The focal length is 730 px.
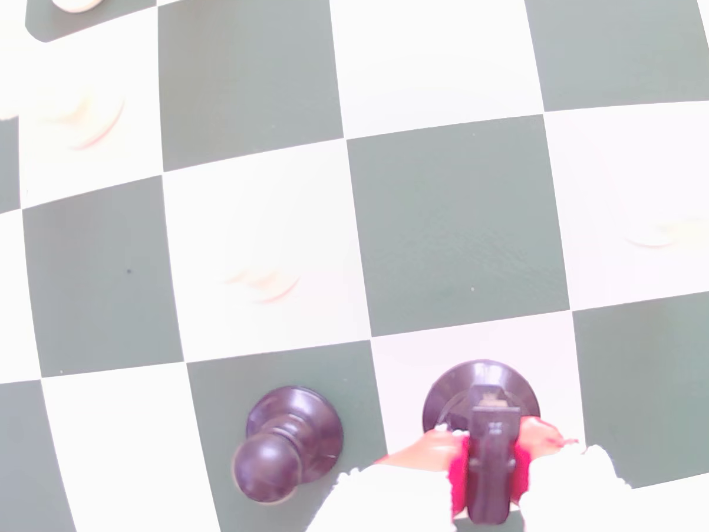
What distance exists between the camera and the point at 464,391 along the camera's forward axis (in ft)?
0.407

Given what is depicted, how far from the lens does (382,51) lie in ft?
0.423

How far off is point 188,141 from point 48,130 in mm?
35

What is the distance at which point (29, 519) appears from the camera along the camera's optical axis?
13.8cm

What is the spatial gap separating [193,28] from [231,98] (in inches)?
0.72

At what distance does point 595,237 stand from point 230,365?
2.77 inches

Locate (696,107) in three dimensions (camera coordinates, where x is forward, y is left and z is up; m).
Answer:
(0.122, -0.064, 0.031)

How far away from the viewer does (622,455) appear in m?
0.124

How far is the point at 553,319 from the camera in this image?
12.6cm

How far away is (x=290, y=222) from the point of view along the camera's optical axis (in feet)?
0.429

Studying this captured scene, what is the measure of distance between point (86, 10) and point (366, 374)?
98 mm

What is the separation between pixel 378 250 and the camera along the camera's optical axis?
0.129 m

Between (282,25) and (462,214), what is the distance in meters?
0.050

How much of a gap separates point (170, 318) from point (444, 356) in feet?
0.170

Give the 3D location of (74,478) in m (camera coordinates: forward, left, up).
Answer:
(0.137, 0.061, -0.044)

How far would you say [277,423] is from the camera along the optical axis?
12.0 centimetres

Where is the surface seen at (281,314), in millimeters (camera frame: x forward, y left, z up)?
(131, 13, -9)

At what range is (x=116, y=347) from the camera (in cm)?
13.5
